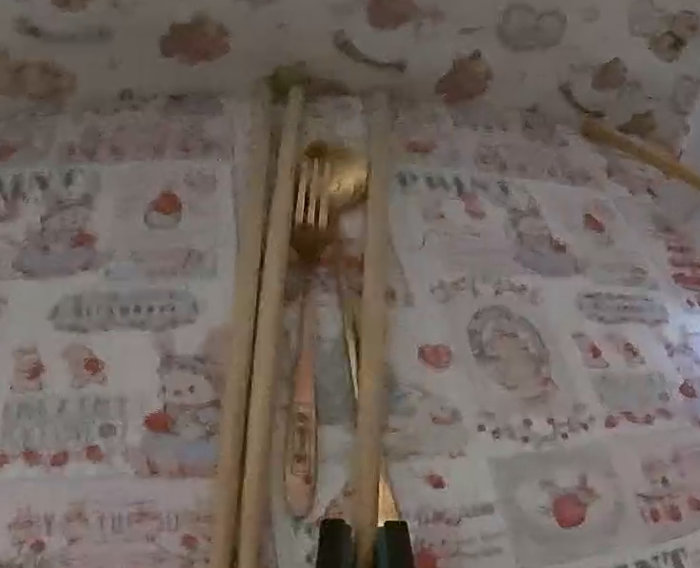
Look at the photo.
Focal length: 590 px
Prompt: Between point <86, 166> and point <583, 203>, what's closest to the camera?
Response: point <86, 166>

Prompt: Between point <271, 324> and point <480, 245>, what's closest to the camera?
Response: point <271, 324>

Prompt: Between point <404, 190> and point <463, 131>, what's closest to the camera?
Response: point <404, 190>

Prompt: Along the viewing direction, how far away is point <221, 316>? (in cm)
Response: 16.9 centimeters

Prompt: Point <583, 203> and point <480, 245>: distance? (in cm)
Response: 7.5 centimeters

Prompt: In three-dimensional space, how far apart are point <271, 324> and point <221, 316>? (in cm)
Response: 1.6 centimeters

